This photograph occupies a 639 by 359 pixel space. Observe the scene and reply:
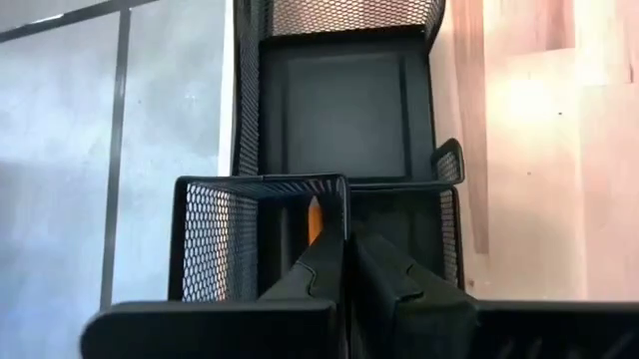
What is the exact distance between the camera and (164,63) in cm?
141.3

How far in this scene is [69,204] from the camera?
5.147 ft

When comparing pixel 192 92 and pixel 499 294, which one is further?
pixel 192 92

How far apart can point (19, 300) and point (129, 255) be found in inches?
32.51

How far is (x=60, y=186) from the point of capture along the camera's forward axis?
160.9 centimetres

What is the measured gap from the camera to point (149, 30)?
1470 mm

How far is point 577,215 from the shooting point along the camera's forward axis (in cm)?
15.9

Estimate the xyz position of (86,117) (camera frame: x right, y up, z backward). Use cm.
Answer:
(-116.3, 32.3, -158.1)

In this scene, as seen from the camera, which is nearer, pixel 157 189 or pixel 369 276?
pixel 369 276

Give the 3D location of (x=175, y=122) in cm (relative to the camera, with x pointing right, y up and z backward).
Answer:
(-61.6, 25.4, -135.5)

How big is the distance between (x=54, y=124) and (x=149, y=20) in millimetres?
779

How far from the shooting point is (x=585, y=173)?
16.0cm

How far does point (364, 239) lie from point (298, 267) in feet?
0.081

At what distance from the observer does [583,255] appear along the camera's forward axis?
157 mm

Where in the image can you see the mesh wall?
[345,199]

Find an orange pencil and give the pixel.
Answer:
[314,219]

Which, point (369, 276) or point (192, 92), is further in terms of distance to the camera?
point (192, 92)

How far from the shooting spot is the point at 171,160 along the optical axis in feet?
4.410

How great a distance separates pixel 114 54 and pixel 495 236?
1.872 m
